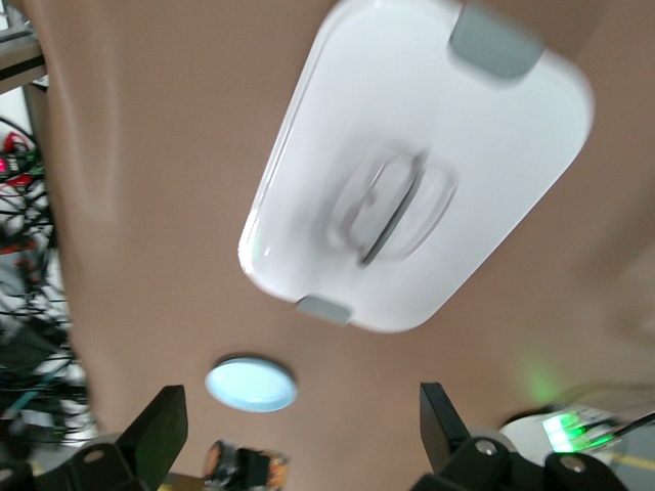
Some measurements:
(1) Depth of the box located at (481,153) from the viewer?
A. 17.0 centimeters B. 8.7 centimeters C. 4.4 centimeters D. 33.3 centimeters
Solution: D
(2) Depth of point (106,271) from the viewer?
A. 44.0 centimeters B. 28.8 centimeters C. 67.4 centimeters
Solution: C
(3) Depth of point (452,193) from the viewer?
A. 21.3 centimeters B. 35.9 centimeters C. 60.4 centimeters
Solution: B
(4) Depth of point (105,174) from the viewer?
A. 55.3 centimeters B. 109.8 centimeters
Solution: A
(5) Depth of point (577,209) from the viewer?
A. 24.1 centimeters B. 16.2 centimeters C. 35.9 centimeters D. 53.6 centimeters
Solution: D
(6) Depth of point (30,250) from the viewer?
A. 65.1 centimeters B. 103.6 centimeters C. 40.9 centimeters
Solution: A
